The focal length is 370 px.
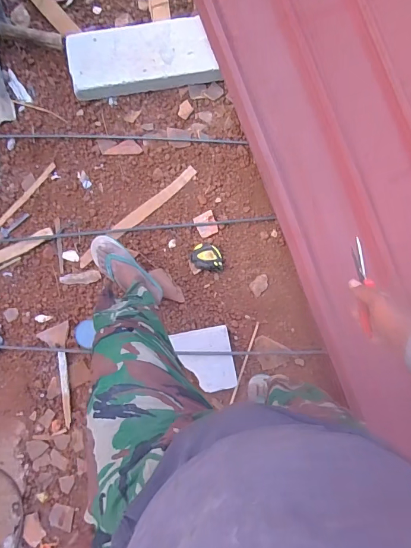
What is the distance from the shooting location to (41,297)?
4.359ft

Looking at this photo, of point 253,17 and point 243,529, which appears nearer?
point 243,529

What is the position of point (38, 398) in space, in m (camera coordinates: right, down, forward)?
(-0.579, 0.431, 1.284)

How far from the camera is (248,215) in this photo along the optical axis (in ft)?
4.308

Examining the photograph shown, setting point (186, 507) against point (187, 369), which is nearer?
point (186, 507)

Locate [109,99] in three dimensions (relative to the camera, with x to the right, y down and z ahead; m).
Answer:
(-0.353, -0.641, 1.363)

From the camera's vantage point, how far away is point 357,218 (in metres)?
1.223

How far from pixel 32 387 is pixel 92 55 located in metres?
1.174

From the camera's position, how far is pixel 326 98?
1269 millimetres

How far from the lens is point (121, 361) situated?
625 mm

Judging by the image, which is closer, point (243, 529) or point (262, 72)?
point (243, 529)

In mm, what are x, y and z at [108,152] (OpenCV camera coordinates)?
(-352, -441, 1345)

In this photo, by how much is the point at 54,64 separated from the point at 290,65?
0.865m

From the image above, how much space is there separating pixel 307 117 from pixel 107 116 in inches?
28.15

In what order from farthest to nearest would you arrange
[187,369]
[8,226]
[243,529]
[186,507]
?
[8,226], [187,369], [186,507], [243,529]

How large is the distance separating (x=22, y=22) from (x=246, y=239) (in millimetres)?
1169

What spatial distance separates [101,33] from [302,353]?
1297 mm

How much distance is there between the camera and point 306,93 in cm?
127.1

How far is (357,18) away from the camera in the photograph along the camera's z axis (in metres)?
1.274

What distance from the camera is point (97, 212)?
4.399ft

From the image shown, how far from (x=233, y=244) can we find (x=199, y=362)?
0.424 metres

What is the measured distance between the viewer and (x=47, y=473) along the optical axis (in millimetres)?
1285

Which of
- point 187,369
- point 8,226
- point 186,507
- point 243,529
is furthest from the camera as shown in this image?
point 8,226
